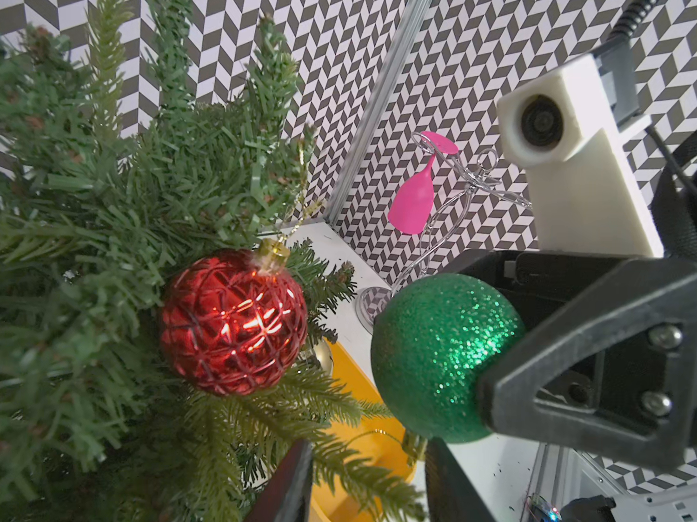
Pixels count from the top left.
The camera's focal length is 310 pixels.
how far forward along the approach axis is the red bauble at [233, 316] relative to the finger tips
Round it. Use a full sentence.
The approach depth from the fingertips to the red bauble at [233, 316] is about 0.02 m.

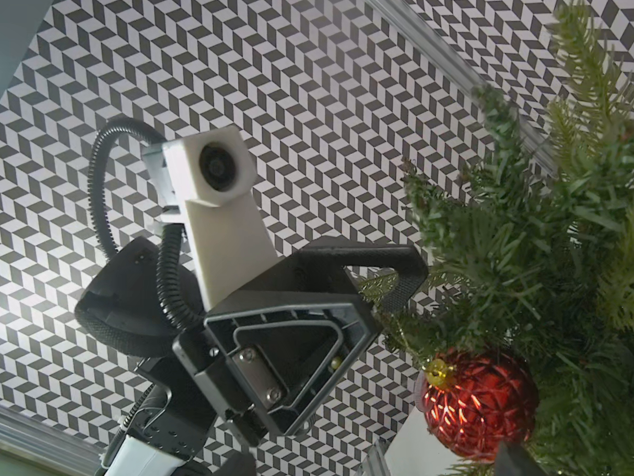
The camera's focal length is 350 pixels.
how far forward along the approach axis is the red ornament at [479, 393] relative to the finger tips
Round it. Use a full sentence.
The approach depth from the fingertips to the red ornament at [479, 393] is about 0.05 m.

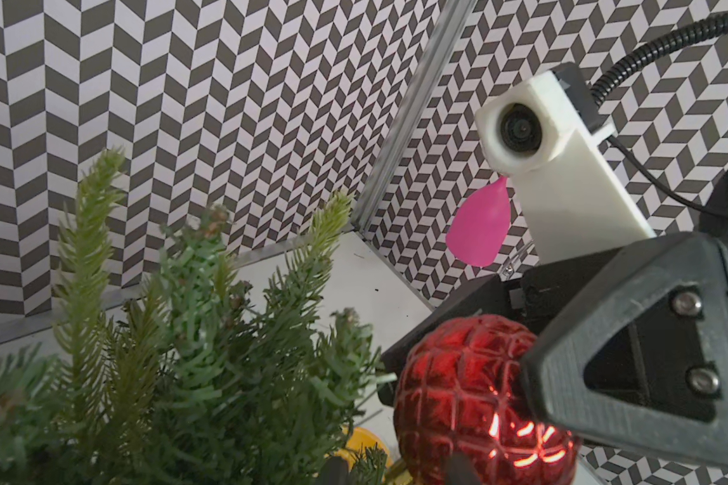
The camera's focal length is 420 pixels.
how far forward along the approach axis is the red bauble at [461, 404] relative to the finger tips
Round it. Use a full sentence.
The approach depth from the fingertips to the red bauble at [461, 404] is about 0.02 m.

